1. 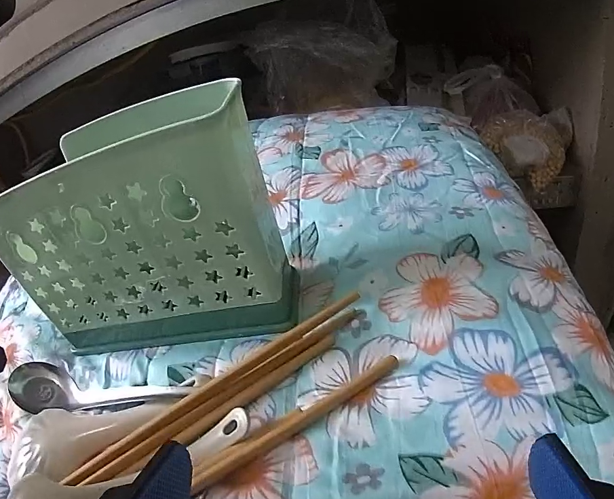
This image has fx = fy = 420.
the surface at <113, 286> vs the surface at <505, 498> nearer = the surface at <505, 498>
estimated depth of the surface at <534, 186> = 20.7 inches
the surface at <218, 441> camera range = 7.6 inches
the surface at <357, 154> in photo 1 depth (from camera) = 14.3 inches
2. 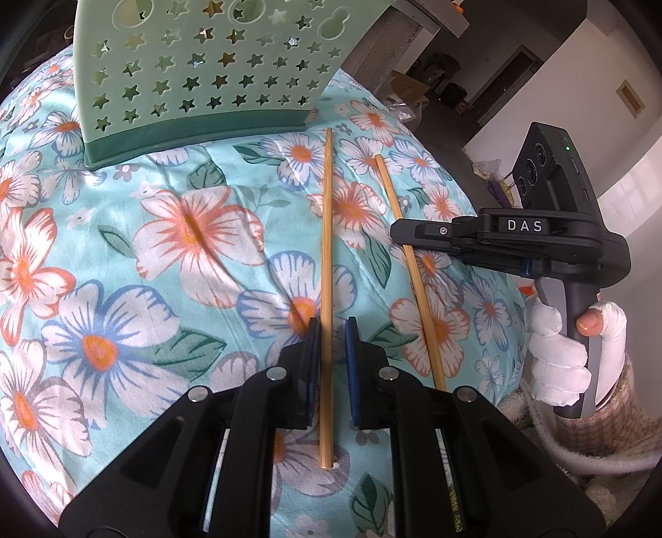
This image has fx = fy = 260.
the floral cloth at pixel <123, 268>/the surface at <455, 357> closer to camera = the floral cloth at pixel <123, 268>
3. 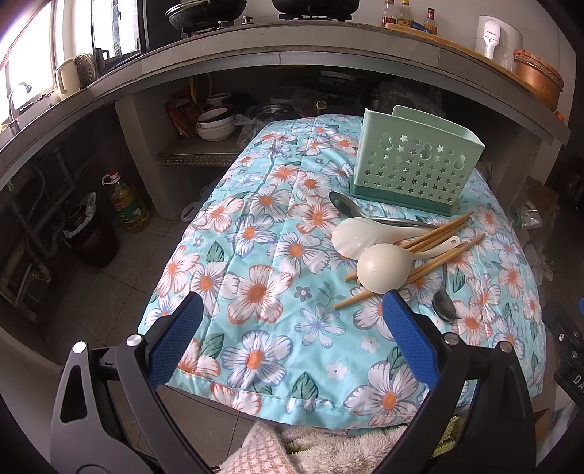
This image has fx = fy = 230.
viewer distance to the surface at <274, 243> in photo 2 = 5.1 inches
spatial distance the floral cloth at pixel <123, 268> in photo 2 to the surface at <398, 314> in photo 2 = 5.8 inches
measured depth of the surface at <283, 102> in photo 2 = 6.4 inches
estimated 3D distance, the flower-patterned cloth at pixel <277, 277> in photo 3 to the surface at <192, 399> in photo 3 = 24.7 inches
